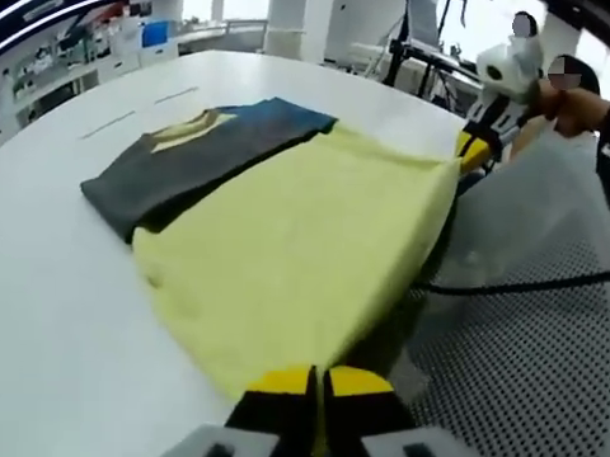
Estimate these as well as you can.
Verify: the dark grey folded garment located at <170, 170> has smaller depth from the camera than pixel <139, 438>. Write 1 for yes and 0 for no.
0
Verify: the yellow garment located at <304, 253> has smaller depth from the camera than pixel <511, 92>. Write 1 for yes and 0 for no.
1
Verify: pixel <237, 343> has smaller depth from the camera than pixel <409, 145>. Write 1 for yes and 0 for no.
1
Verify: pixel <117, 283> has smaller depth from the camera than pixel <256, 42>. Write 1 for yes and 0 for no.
1
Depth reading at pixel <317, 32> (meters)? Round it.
3.75 m
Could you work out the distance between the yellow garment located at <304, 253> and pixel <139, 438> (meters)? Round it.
0.17 m
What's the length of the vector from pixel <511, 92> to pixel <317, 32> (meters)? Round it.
4.80 m
